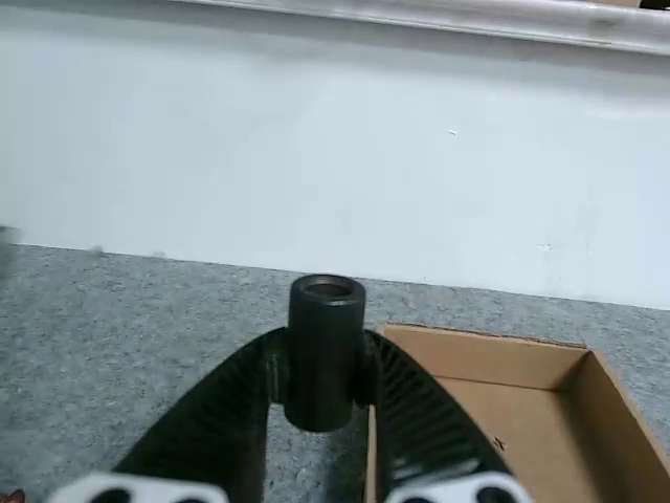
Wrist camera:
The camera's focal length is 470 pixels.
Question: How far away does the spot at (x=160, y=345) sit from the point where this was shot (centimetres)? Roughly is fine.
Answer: 35 centimetres

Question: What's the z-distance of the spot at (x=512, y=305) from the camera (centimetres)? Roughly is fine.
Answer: 45 centimetres

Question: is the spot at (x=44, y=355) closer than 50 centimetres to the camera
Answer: Yes

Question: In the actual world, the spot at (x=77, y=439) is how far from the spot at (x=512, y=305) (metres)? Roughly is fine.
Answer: 0.36 metres

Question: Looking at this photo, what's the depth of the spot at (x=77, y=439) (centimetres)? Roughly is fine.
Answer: 26 centimetres

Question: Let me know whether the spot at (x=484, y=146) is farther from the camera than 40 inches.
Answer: No

